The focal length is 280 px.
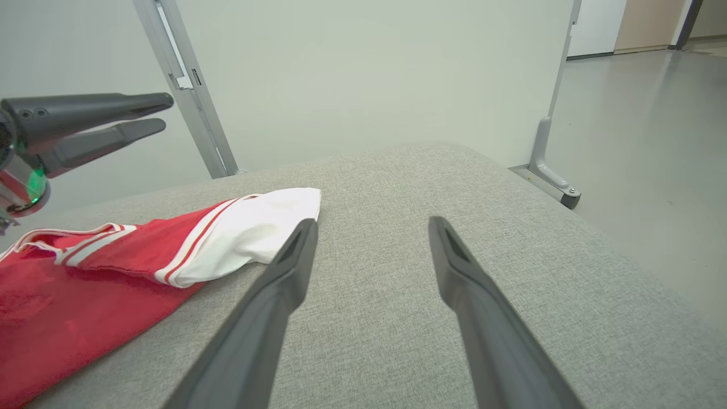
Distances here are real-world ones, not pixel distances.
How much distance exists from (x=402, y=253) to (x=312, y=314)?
9.7 centimetres

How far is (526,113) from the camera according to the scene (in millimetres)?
882

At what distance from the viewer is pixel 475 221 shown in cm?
29.3

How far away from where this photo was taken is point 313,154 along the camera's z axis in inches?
31.14

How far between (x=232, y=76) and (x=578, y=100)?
7.045ft

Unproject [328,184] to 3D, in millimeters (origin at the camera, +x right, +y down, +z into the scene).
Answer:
(-46, -26, 384)

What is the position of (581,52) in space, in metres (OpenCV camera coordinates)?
(2.321, -1.598, 2.829)

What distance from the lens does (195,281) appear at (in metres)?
0.222

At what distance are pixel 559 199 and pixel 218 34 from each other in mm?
1048

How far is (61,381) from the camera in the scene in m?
0.183

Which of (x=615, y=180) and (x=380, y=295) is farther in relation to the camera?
(x=615, y=180)

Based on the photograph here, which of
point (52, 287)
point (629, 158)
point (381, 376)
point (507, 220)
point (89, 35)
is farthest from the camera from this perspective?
point (629, 158)

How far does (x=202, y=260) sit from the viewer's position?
8.96 inches

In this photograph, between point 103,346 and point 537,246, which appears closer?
point 103,346

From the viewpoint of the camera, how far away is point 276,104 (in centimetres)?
70.0

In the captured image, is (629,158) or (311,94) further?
(629,158)

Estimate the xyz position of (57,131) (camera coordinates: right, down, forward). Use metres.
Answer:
(-0.162, -0.038, 0.139)

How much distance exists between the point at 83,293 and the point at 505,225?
0.376 metres

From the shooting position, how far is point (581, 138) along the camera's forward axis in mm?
1359

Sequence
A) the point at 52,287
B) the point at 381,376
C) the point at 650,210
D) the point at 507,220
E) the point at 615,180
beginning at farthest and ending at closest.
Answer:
the point at 615,180 → the point at 650,210 → the point at 507,220 → the point at 52,287 → the point at 381,376

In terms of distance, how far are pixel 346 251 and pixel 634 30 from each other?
421.8cm

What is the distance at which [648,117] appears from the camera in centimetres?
149.8

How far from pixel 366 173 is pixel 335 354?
0.262 m
